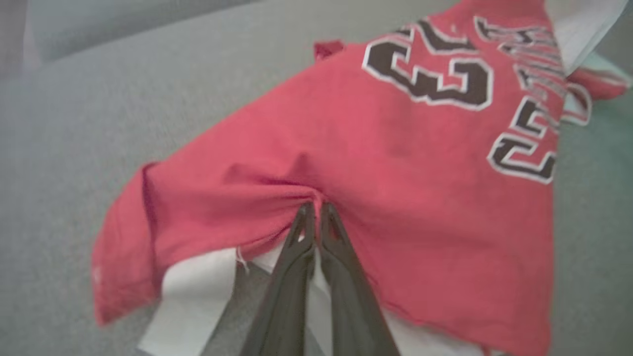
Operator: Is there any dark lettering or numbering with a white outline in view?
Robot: Yes, there are dark characters outlined in white on the fabric.
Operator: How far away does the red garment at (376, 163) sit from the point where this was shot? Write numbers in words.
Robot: Eleven centimetres.
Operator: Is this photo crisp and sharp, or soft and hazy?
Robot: Soft and hazy
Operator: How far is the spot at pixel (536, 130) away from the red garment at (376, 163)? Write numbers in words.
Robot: Ten centimetres.
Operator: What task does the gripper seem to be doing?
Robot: Picking up or handling clothes
